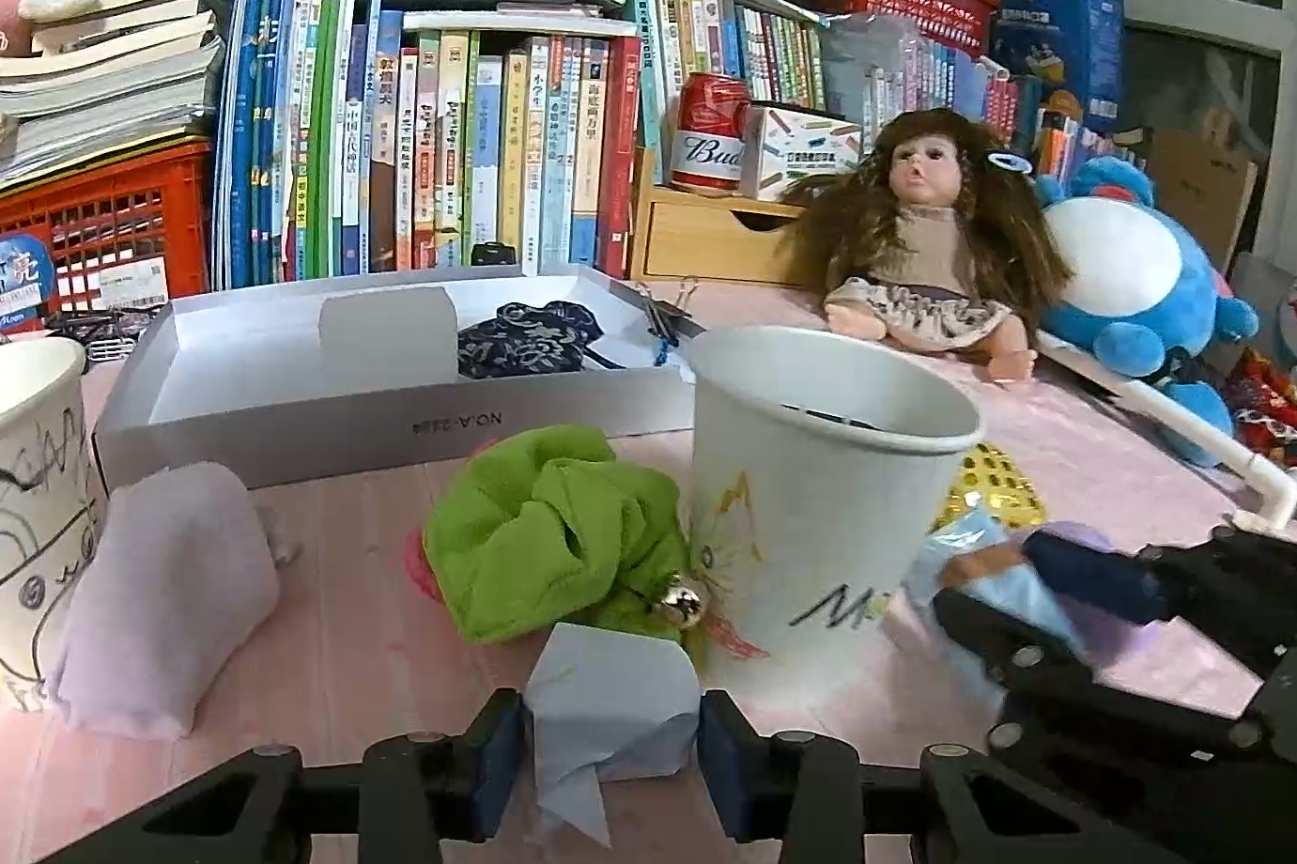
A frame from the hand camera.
To grab the blue plush, should the gripper move toward the right or left side of the image?
Options: left | right

right

Is it untrue that the green scrunchie is not right of the white tube?
Options: yes | no

no

Using screen coordinates where y increases downward, is the dy needed to move a cursor from the dark patterned pouch to the green scrunchie negative or positive?
Options: positive | negative

positive

In a mirrored, selfie-style preview of this shot, which way from the white paper cup is the white tube: left or right?
Options: left | right

left

Cropping in from just one edge, from which edge, top or bottom, would the blue plush survive longer than the white paper cup?
Options: top | bottom

bottom

Flicking between left and right images of a stereo camera here, which would appear to jump less: the dark patterned pouch or the white paper cup?
Options: the dark patterned pouch | the white paper cup

the dark patterned pouch

